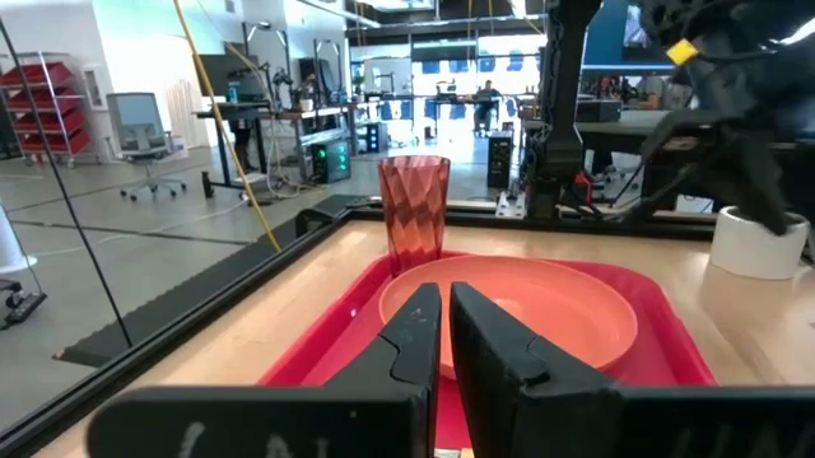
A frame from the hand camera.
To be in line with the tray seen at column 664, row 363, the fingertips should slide 0.22 meters right.
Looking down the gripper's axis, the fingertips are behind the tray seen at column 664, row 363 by 0.21 meters.
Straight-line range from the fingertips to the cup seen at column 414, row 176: 0.38 meters.
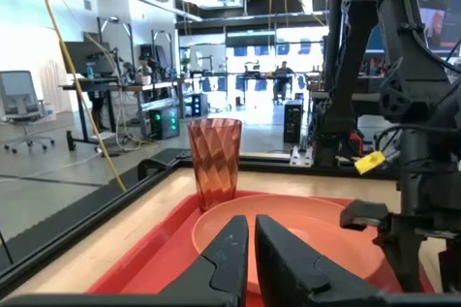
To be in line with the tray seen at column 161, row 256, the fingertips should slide 0.10 meters left.
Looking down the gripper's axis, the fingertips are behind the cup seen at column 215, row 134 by 0.38 meters.
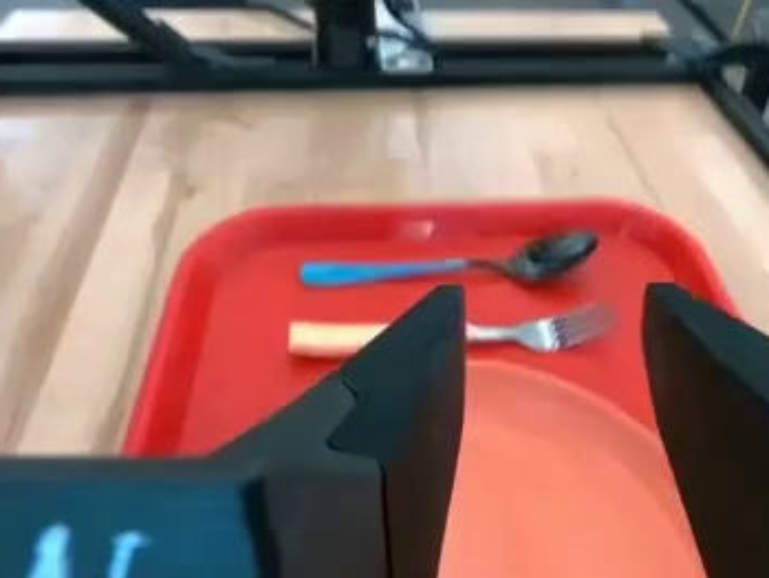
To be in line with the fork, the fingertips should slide 0.10 meters left.
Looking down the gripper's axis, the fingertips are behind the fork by 0.27 meters.
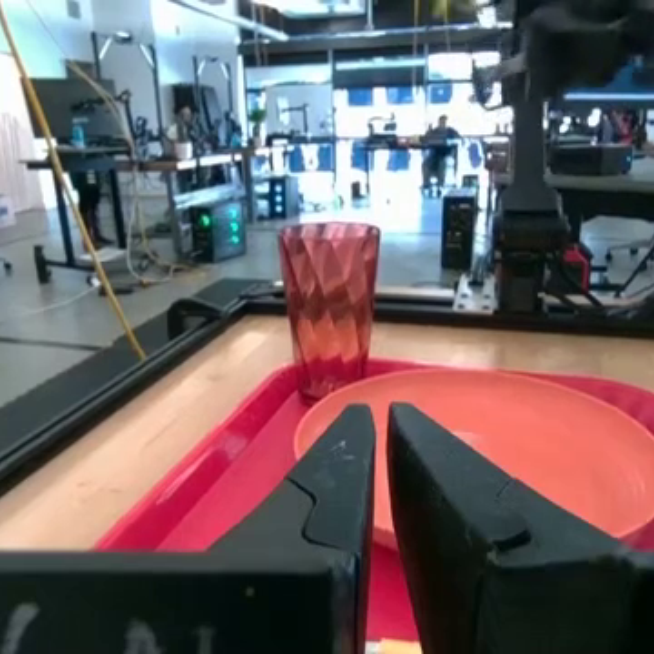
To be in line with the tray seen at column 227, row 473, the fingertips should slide 0.09 meters left.
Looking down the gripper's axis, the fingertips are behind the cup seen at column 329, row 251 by 0.38 meters.
